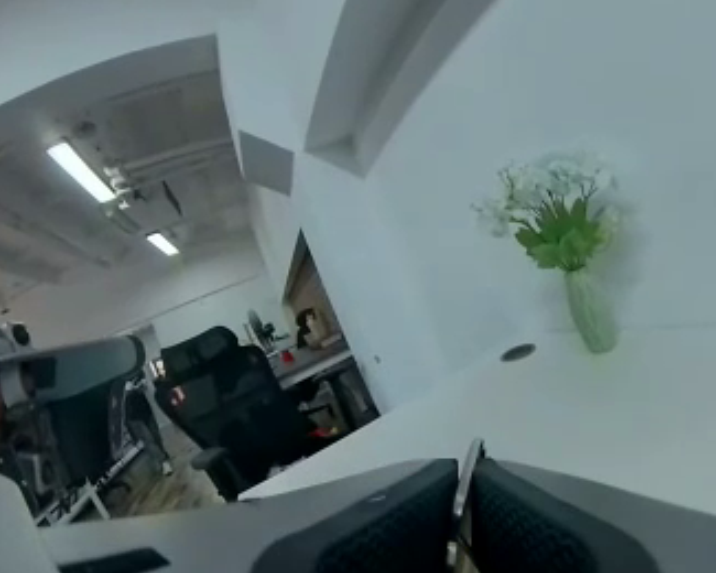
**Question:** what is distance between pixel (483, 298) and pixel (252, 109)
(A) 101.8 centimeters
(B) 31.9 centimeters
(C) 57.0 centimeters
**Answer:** (A)

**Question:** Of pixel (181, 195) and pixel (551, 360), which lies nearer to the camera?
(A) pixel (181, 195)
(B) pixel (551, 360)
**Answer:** (B)

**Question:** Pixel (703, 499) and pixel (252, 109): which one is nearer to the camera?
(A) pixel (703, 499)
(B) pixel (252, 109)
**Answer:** (A)

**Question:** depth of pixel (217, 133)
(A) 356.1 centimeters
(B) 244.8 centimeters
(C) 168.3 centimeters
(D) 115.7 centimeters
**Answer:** (A)

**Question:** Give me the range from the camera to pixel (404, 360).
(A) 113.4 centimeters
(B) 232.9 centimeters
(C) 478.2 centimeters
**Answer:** (A)

